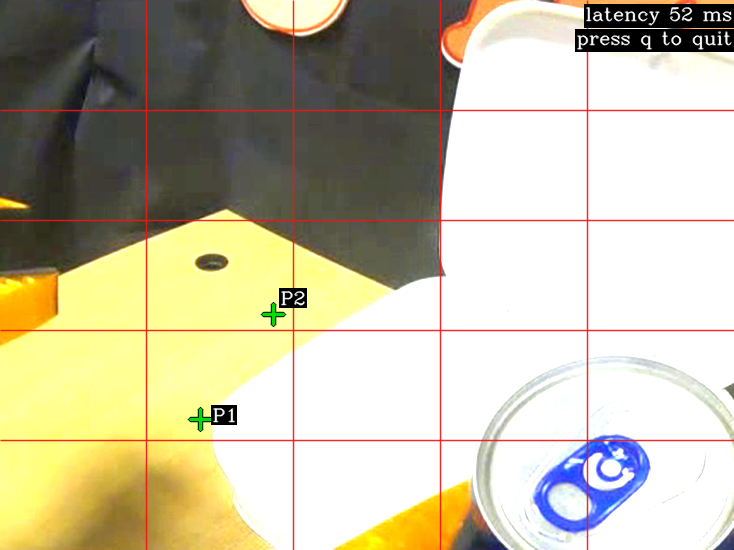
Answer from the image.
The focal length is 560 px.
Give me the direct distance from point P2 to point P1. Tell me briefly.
Approximately 21.0 centimeters.
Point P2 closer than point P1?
No.
